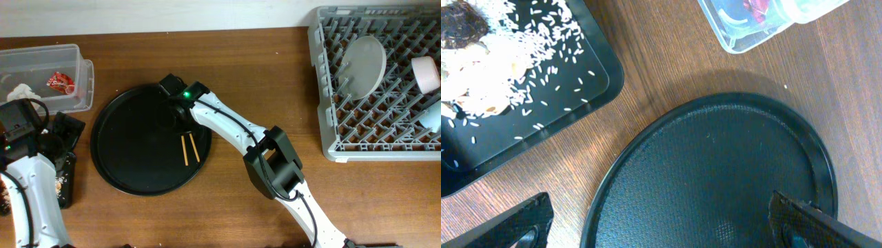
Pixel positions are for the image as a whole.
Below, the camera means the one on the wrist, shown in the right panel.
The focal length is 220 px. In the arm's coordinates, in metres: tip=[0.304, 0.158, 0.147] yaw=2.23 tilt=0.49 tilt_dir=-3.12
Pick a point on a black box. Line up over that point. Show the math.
Black box: pixel (580, 90)
Going straight down, the gripper lands at: (618, 145)
Offset right in the picture ~ -0.038 m
Offset up in the picture ~ 0.059 m
Picture right, in the arm's axes = (cos(yaw), sin(yaw)) = (cos(2.23), sin(2.23)) = (-0.612, 0.790)
Picture up, in the arm's axes = (-sin(yaw), cos(yaw)) = (-0.790, -0.612)
Move = offset right * picture right + offset up * picture up = -0.038 * (-0.612, 0.790) + 0.059 * (-0.790, -0.612) = (-0.023, -0.066) m
Target = tip + move = (0.304, 0.158) + (-0.023, -0.066) = (0.281, 0.092) m
Distance to move = sqrt((-0.023)**2 + (-0.066)**2) = 0.070 m
Lined up already (within 0.02 m)? 0.070 >= 0.02, so no
